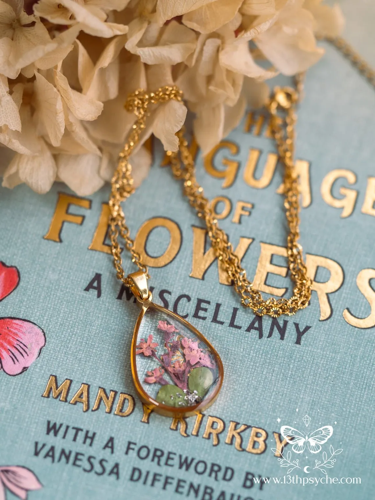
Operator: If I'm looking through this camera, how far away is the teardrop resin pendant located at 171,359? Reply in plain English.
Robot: Estimated at 0.176 m.
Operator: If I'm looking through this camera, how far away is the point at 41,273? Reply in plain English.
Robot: Estimated at 0.189 m.
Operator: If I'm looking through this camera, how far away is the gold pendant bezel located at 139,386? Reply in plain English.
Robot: Estimated at 0.172 m.
